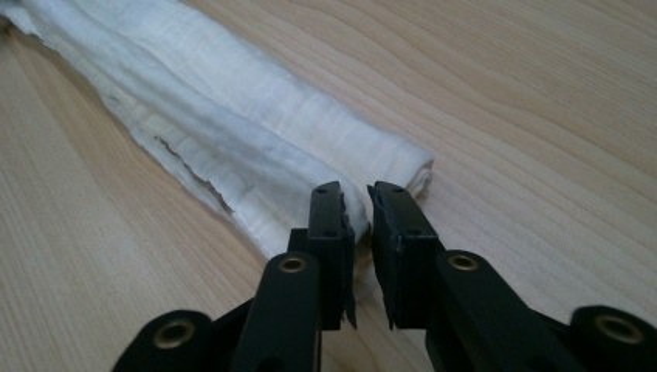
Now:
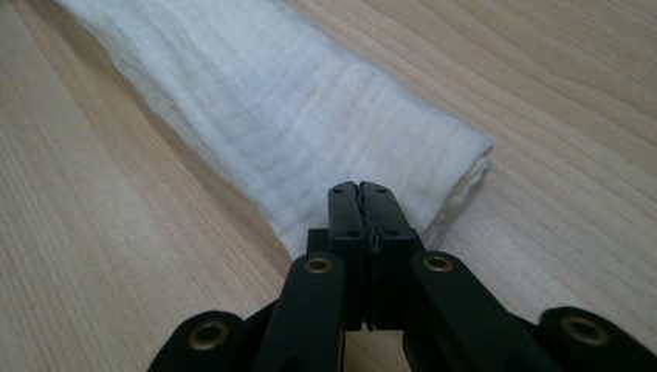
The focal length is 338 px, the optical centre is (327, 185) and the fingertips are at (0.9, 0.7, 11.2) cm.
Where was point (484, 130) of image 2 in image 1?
[430, 149]
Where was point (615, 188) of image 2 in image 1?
[546, 195]
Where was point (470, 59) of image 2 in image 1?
[419, 90]
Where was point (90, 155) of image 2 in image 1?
[79, 184]
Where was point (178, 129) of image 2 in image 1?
[160, 158]
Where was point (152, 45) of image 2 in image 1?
[139, 83]
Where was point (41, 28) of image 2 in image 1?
[39, 75]
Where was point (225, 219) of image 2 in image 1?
[200, 237]
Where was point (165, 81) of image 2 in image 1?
[151, 113]
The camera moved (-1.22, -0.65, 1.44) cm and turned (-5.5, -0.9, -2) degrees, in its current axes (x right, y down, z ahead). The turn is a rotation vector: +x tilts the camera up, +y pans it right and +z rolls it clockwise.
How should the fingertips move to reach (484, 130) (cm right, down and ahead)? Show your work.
Match in image 1: (430, 149)
Lens distortion: small
Without the rotation = (430, 149) rotated by (5.5, 0.9, 2) degrees = (439, 119)
Disparity in x = 439 − 484 = -45 px
Pixels from centre = 439 − 327 = 112 px
Depth = (focal length × move right − pixels from centre × move ahead) ÷ disparity = (338 × (-1.22) − 112 × 1.44) ÷ (-45) = (-412.36 − 161.28) ÷ (-45) = -573.64 ÷ (-45) = 12.7 cm
Right of the camera = (x − centre x) × depth ÷ focal length = (484 − 327) × 12.7 ÷ 338 = 5.9 cm
Down from the camera = (y − centre y) × depth ÷ focal length = (130 − 185) × 12.7 ÷ 338 = -2.1 cm
Offset = (right, down, depth) − fingertips = (5.9, -2.1, 12.7) − (0.9, 0.7, 11.2) = (5.0, -2.8, 1.5) cm
Is that point where the fingertips would close? no
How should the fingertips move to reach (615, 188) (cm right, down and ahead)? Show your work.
Match in image 1: (546, 195)
Lens distortion: small
Without the rotation = (546, 195) rotated by (5.5, 0.9, 2) degrees = (554, 170)
Disparity in x = 554 − 615 = -61 px
Pixels from centre = 554 − 327 = 227 px
Depth = (focal length × move right − pixels from centre × move ahead) ÷ disparity = (338 × (-1.22) − 227 × 1.44) ÷ (-61) = (-412.36 − 326.88) ÷ (-61) = -739.24 ÷ (-61) = 12.1 cm
Right of the camera = (x − centre x) × depth ÷ focal length = (615 − 327) × 12.1 ÷ 338 = 10.3 cm
Down from the camera = (y − centre y) × depth ÷ focal length = (188 − 185) × 12.1 ÷ 338 = 0.1 cm
Offset = (right, down, depth) − fingertips = (10.3, 0.1, 12.1) − (0.9, 0.7, 11.2) = (9.4, -0.6, 0.9) cm
Is that point where the fingertips would close? no
